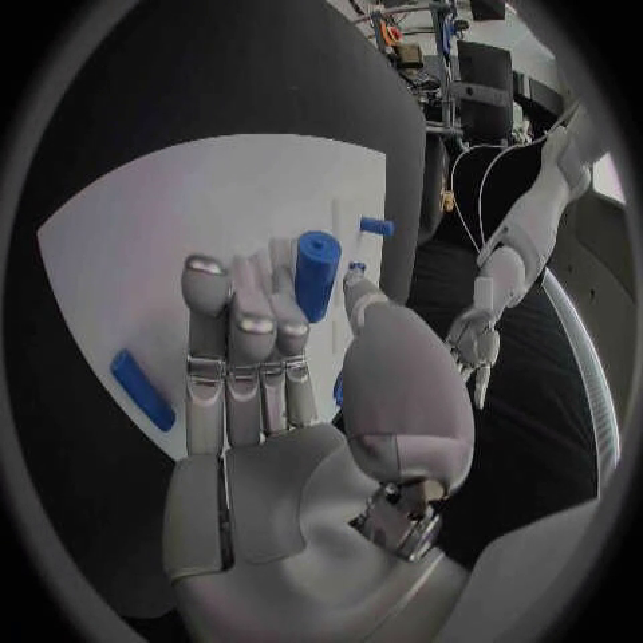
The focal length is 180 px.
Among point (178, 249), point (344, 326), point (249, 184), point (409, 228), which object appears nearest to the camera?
point (178, 249)

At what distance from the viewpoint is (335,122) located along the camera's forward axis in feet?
0.474

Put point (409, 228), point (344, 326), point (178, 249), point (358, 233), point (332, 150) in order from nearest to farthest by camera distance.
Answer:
1. point (178, 249)
2. point (332, 150)
3. point (358, 233)
4. point (344, 326)
5. point (409, 228)

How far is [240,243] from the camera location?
0.378 ft

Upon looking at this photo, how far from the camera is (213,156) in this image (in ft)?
0.269

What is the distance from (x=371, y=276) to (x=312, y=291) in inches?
7.52

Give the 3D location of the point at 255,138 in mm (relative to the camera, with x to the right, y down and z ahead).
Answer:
(-42, -102, 97)

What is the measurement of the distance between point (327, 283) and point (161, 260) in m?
0.117

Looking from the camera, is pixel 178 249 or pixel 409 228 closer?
pixel 178 249

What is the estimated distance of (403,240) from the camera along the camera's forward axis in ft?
1.416

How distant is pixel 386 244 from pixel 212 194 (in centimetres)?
32.2

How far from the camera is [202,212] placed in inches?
3.52

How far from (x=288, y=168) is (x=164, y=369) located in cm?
15.0

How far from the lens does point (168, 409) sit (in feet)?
0.292

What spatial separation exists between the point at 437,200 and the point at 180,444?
156.9cm

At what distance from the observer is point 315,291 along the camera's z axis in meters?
0.144

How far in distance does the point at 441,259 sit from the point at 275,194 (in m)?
2.423

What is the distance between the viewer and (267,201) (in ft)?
0.395

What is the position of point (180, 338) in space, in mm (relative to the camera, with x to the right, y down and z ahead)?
(-90, 9, 99)

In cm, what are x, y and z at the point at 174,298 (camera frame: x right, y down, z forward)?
(-8.7, -1.1, 9.0)

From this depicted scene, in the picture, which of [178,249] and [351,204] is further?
[351,204]

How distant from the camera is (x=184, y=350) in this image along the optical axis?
103mm

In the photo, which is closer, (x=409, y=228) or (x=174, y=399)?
(x=174, y=399)
